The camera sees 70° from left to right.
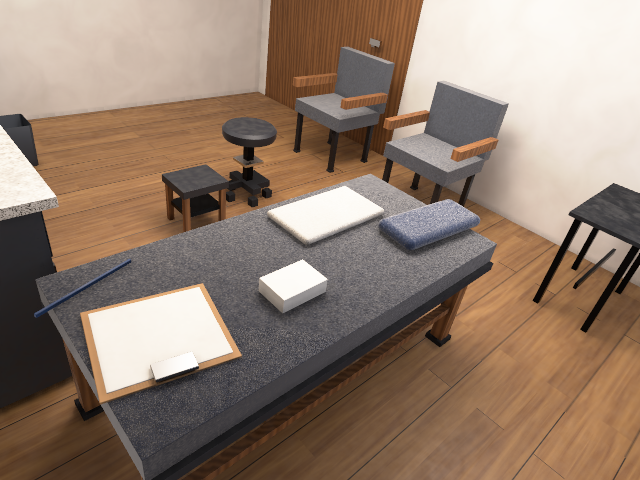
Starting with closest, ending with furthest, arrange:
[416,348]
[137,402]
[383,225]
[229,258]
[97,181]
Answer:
[137,402] < [229,258] < [383,225] < [416,348] < [97,181]

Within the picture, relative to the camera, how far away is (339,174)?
398.4 cm

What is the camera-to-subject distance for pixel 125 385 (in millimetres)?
1217

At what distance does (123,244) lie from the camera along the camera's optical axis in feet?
9.138

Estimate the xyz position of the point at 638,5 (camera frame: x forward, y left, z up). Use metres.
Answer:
(2.679, -1.872, 1.379)

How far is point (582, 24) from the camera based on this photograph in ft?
9.558

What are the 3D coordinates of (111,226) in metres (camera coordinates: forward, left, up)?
(2.922, 1.337, 0.087)

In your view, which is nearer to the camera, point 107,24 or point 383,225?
point 383,225

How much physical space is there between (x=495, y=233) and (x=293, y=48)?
296.9 cm

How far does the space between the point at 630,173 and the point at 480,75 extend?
1265 mm

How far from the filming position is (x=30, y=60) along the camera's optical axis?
388.2 centimetres

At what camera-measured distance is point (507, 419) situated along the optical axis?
2.085m

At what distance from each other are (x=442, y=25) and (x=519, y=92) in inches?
33.00

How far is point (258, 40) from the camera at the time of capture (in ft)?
17.319

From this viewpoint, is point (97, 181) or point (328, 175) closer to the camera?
point (97, 181)

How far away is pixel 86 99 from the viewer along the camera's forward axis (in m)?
4.336

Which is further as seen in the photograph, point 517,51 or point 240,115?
point 240,115

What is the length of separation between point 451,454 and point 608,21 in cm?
271.2

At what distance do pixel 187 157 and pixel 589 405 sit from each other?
3.313m

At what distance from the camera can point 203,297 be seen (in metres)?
1.534

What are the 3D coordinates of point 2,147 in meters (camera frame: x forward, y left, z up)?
(1.725, 1.202, 0.350)

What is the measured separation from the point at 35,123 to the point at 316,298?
3.709 m

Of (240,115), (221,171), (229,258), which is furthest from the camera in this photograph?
(240,115)
